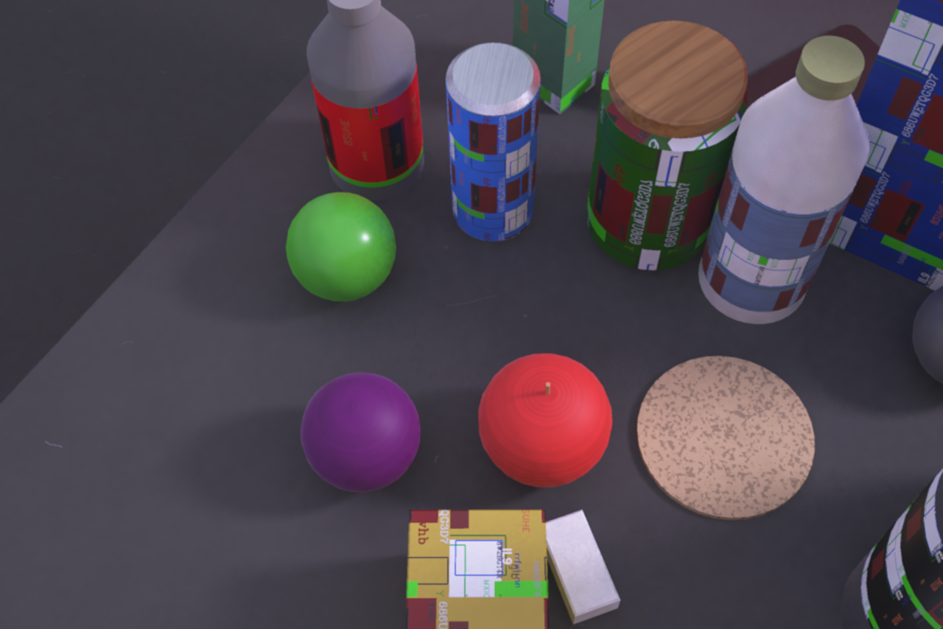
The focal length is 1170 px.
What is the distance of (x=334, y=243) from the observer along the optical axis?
68.2cm

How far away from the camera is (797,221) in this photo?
0.625 meters

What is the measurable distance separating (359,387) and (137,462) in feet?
0.496

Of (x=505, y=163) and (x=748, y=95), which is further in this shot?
(x=748, y=95)

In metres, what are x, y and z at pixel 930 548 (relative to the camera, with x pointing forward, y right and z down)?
(0.504, 0.198, 0.101)

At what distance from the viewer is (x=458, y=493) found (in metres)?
0.670

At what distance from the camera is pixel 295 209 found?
2.528 ft

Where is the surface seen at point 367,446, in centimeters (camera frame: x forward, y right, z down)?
(62.2, -5.5, 7.0)

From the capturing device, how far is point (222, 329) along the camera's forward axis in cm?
72.6

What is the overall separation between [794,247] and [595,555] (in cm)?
20.2

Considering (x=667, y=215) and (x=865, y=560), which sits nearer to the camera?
(x=865, y=560)

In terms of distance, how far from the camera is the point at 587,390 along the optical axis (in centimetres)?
63.1

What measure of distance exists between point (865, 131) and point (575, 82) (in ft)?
0.774

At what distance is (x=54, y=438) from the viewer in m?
0.691

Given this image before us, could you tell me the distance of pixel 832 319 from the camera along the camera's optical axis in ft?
2.372

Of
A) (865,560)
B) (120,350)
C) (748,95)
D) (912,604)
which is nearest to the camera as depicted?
(912,604)

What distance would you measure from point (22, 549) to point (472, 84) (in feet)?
1.190
